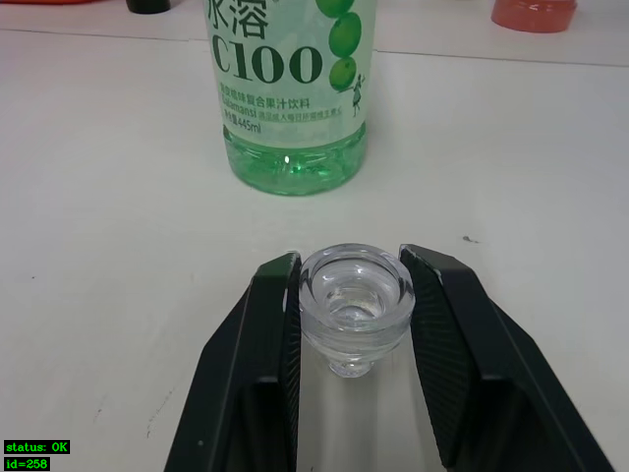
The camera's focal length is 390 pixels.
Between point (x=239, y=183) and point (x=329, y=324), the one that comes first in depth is point (x=329, y=324).
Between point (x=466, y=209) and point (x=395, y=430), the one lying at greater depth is point (x=466, y=209).
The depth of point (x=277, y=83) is 130 mm.
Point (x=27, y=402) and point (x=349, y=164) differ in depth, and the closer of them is point (x=27, y=402).
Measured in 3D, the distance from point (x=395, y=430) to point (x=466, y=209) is 93 mm.
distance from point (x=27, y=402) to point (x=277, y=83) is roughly 117 mm
